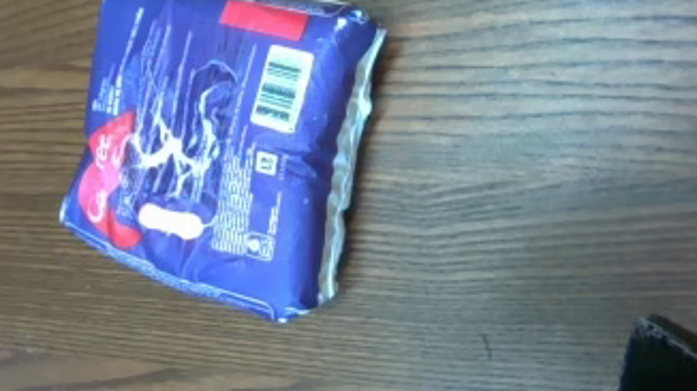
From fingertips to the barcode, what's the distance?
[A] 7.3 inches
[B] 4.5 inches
[A] 7.3 inches
